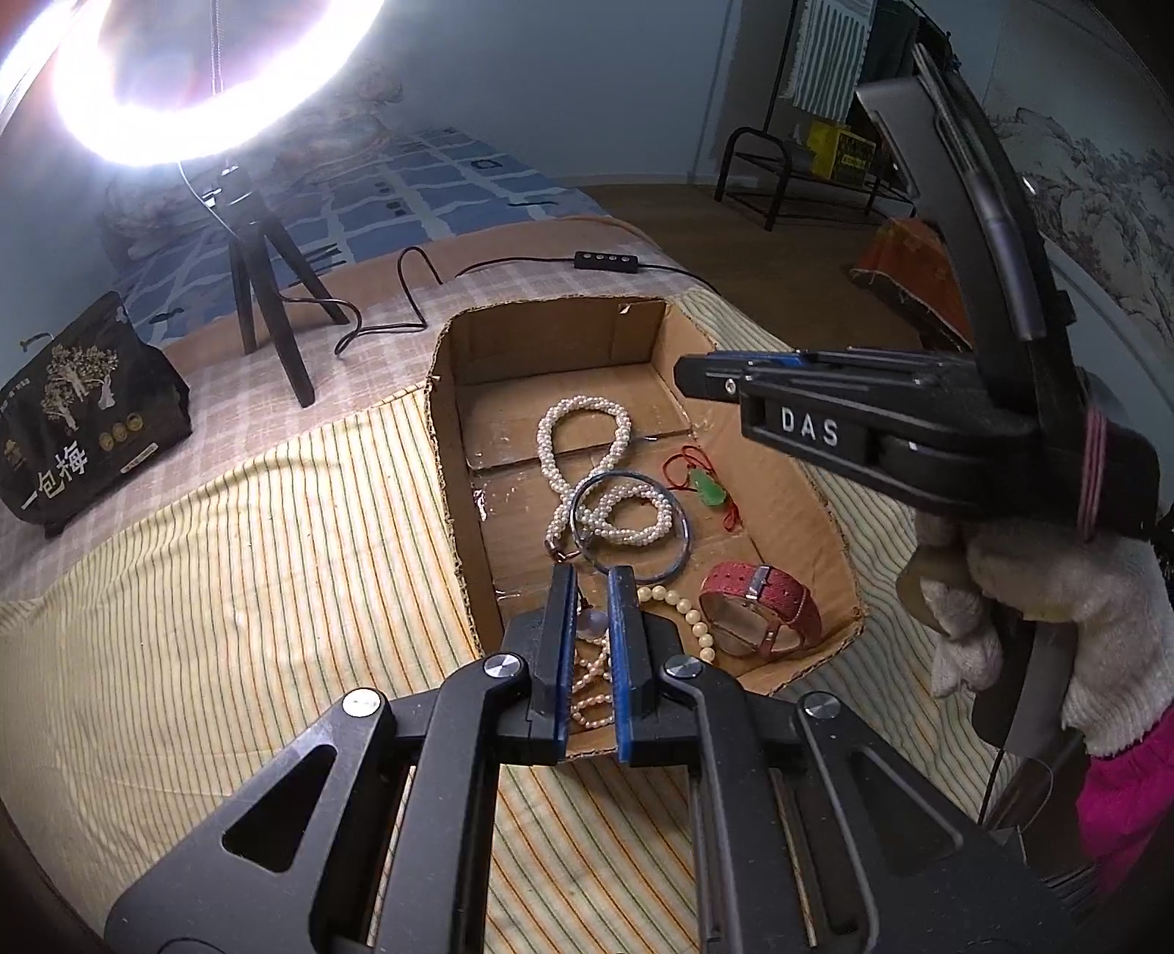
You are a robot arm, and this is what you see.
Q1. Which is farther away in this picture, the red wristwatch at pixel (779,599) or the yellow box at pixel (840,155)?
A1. the yellow box

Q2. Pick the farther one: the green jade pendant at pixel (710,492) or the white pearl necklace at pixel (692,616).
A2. the green jade pendant

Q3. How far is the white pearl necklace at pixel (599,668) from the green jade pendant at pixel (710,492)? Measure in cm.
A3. approximately 13.1 centimeters

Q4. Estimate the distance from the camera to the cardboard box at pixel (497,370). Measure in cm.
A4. approximately 31.9 centimeters

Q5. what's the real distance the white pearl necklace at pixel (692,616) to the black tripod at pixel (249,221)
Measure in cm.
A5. approximately 40.3 centimeters

